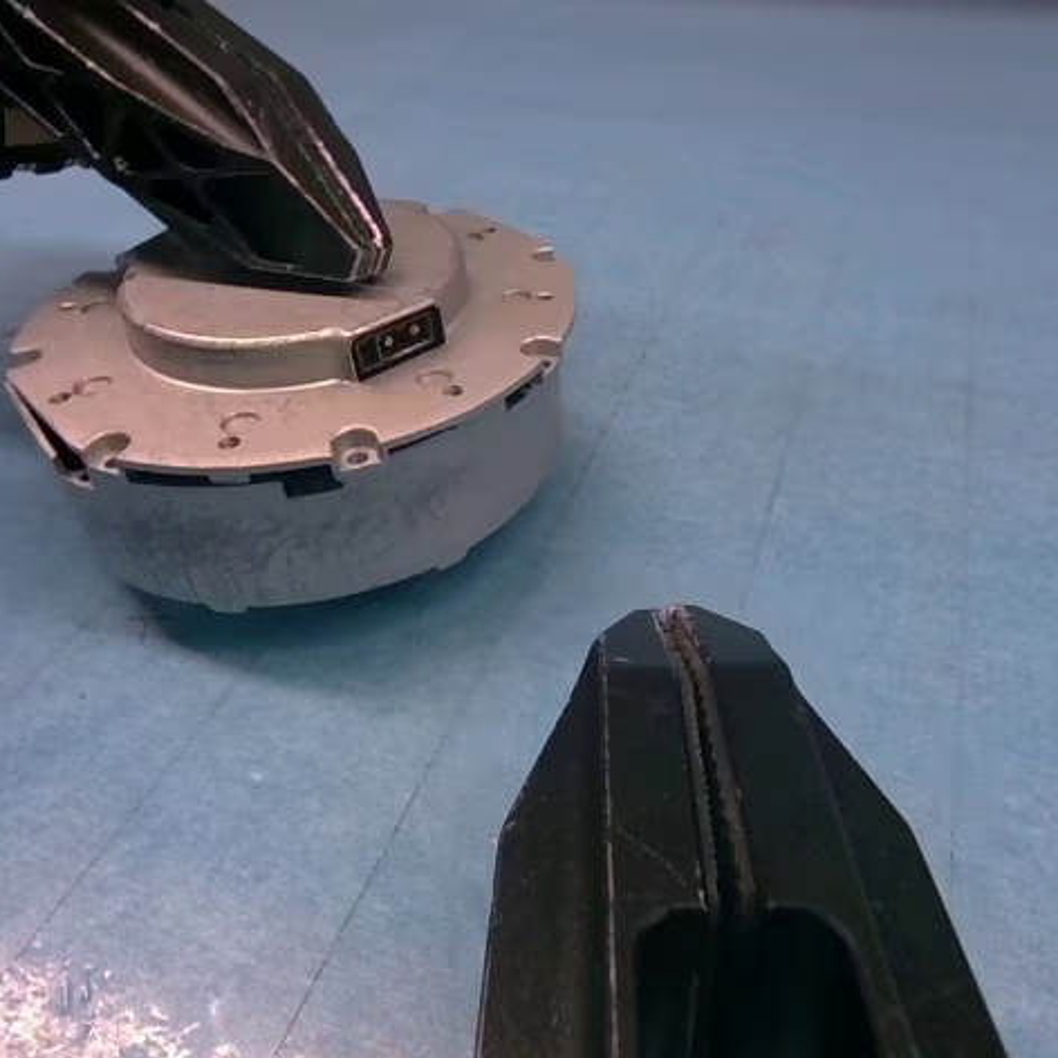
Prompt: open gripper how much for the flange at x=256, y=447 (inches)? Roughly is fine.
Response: 2 in

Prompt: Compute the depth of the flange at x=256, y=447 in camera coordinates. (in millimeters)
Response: 127 mm

